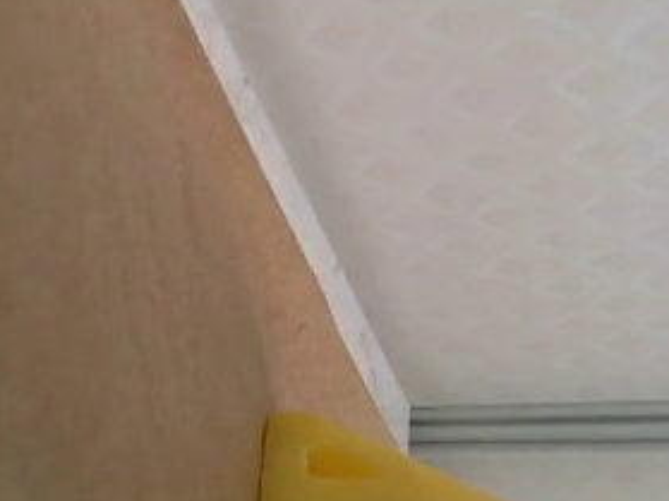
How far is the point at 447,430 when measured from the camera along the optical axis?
0.948 meters

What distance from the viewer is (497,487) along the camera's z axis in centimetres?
92.2

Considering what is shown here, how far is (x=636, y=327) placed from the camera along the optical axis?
79.2cm

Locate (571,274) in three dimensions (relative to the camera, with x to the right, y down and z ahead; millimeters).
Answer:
(179, 17, 739)

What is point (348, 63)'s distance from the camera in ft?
1.884

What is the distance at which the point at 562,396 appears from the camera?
2.990ft

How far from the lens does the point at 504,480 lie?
922 millimetres

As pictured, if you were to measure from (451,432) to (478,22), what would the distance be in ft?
1.687

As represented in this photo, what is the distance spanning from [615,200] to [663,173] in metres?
0.039

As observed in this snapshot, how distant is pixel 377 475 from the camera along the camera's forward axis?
0.080 m

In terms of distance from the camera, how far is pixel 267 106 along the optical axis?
1.951 feet

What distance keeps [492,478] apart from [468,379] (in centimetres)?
10.0

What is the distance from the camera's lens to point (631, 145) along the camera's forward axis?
608 millimetres

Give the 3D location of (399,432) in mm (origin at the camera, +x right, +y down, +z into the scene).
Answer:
(56, 162, 867)

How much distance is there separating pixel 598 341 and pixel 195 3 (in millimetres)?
485

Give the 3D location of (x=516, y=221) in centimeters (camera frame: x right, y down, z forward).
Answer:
(12.9, -2.2, 69.0)
